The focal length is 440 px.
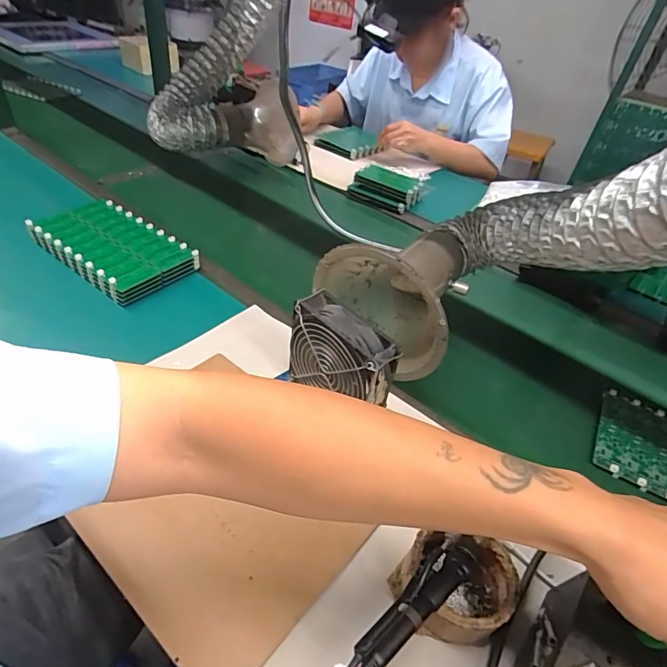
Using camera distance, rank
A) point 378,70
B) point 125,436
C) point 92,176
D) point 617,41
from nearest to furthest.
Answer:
point 125,436 → point 92,176 → point 378,70 → point 617,41

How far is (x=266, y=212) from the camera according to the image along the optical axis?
89.5cm

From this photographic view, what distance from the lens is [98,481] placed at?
21.7 cm

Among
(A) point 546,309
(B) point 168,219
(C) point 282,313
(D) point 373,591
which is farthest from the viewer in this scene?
(B) point 168,219

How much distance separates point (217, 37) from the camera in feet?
3.032

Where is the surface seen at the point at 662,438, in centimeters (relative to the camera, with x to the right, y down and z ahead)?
(38.9, 12.7, 53.7)

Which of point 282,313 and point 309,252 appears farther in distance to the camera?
point 309,252

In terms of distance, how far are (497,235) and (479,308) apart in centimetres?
20.4

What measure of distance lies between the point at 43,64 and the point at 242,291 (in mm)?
1536

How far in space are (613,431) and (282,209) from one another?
2.252ft

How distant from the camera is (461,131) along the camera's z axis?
3.982 ft

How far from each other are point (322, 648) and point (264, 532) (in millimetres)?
101

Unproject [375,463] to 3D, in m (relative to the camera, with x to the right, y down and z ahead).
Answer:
(0.023, 0.073, 0.243)

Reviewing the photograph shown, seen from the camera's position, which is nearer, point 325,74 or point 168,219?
point 168,219

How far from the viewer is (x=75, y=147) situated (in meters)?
1.027

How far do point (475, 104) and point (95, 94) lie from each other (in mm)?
1122

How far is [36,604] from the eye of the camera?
47.1 centimetres

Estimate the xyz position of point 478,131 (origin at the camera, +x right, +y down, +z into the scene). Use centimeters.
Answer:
(36.9, -51.4, 117.4)

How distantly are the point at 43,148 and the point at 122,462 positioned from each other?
1.073 meters

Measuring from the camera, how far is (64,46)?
163.8 centimetres

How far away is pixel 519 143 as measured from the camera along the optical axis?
79.39 inches

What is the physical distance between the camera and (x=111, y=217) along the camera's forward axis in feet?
2.421

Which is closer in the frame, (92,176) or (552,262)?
(552,262)
